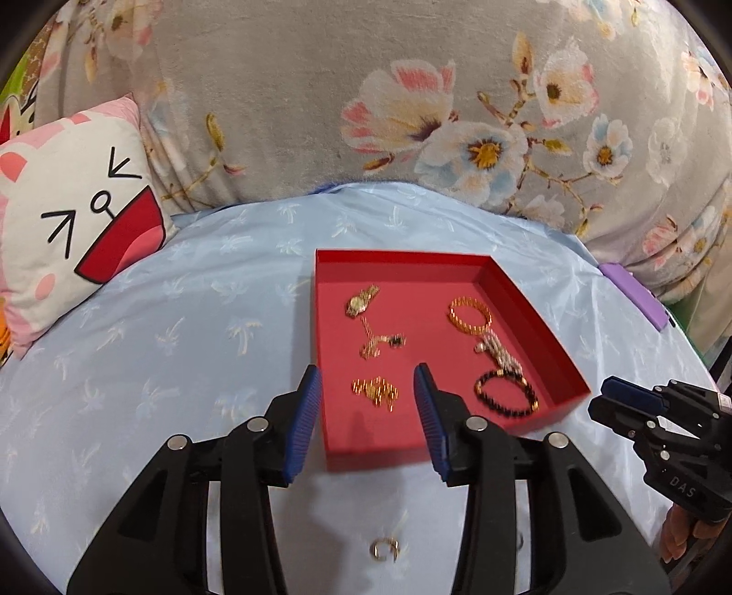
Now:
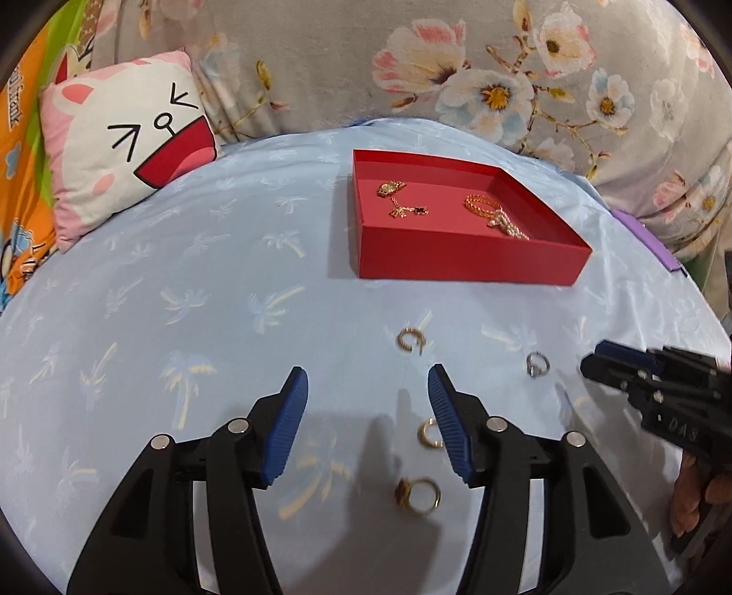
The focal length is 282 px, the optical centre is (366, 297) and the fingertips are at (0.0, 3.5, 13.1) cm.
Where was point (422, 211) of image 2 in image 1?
[398, 342]
